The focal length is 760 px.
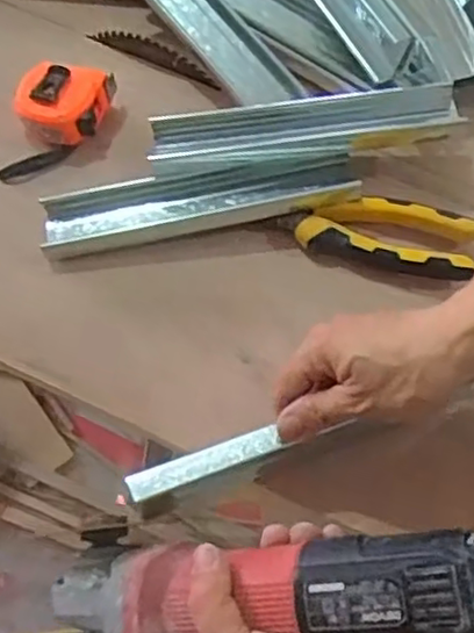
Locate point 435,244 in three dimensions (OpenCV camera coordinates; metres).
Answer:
(0.151, -0.055, 0.577)

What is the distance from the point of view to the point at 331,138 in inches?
23.19

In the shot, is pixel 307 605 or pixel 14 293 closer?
pixel 307 605

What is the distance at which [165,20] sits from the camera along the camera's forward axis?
631 mm

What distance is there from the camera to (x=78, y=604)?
1.493 feet

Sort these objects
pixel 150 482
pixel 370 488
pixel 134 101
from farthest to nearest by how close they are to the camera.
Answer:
pixel 134 101 → pixel 370 488 → pixel 150 482

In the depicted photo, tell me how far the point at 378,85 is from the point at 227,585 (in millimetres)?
401

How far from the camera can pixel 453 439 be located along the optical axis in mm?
514

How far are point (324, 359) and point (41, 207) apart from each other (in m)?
0.26

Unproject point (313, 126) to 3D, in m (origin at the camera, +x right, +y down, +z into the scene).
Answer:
(0.059, -0.148, 0.584)

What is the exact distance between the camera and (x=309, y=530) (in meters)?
0.43

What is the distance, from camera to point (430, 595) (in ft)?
1.20

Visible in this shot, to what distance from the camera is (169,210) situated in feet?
1.90

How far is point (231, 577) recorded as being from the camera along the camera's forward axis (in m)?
0.42

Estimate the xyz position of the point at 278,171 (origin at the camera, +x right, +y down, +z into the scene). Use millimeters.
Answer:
(32, -114, 592)

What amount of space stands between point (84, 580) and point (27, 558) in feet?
2.69

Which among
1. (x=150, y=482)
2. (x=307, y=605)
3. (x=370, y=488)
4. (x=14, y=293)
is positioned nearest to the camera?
(x=307, y=605)

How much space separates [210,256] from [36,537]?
806 millimetres

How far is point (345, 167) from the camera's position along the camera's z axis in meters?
0.60

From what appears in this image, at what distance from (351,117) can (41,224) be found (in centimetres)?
25.3

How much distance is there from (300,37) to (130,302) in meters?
0.27

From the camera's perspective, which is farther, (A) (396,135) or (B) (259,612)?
(A) (396,135)
